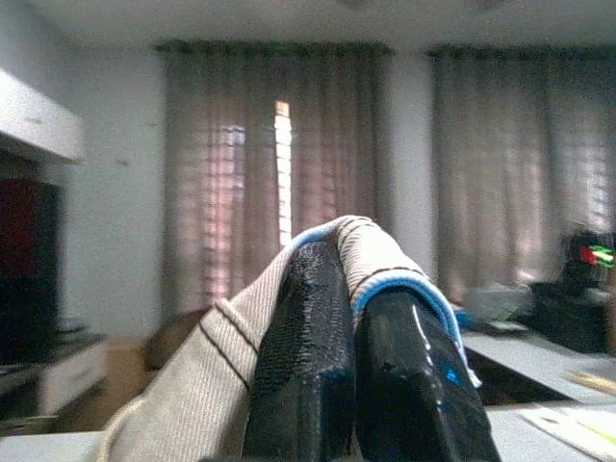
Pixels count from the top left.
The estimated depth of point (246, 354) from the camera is 0.087 m.
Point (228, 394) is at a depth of 0.084 m.
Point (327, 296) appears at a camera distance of 0.068 m.
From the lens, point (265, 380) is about 0.061 m away.
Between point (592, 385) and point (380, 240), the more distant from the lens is point (592, 385).
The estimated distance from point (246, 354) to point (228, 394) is 0.009 m.
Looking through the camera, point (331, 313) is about 0.065 m away.
